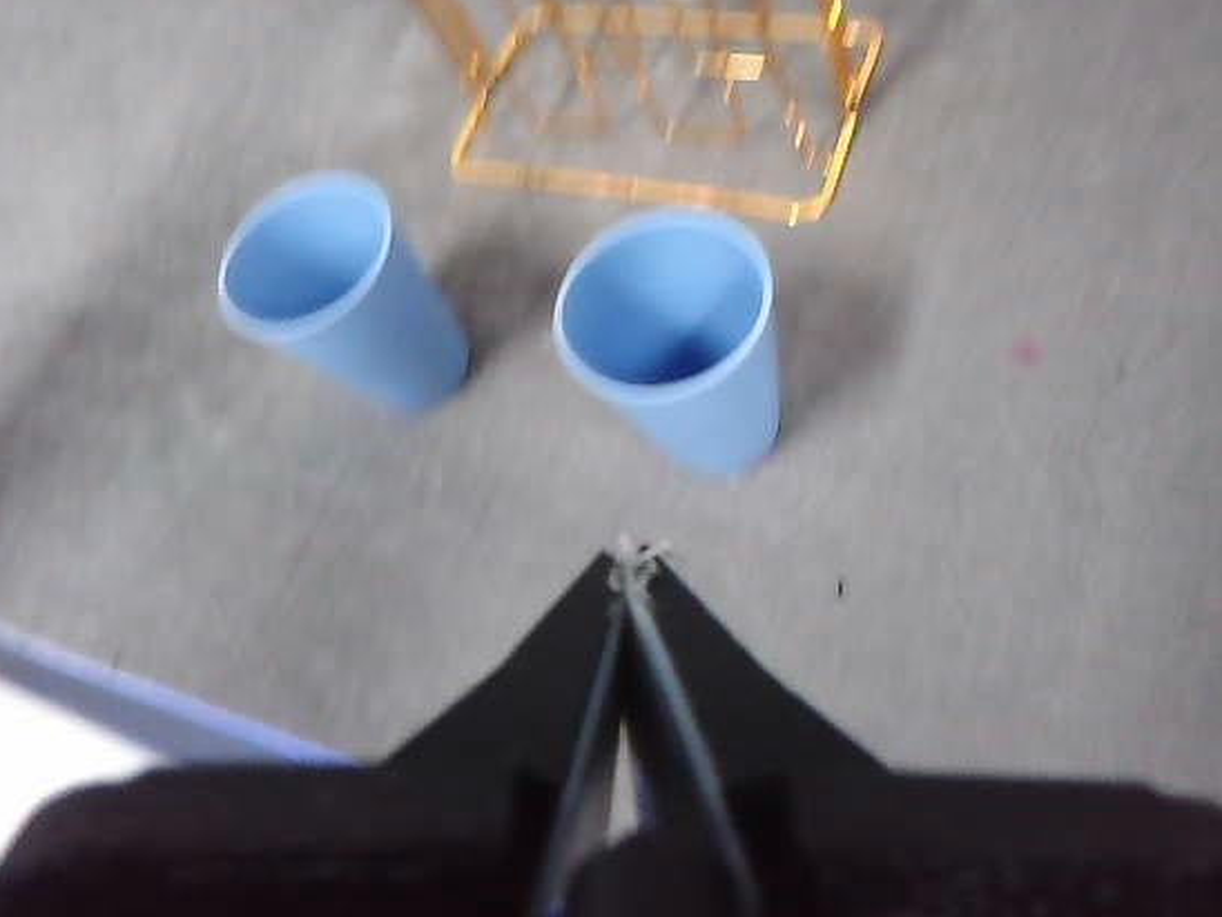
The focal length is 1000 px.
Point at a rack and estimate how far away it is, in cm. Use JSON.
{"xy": [643, 52], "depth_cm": 58.6}
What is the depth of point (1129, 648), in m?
0.373
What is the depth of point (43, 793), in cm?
46.7
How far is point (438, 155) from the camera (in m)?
0.593
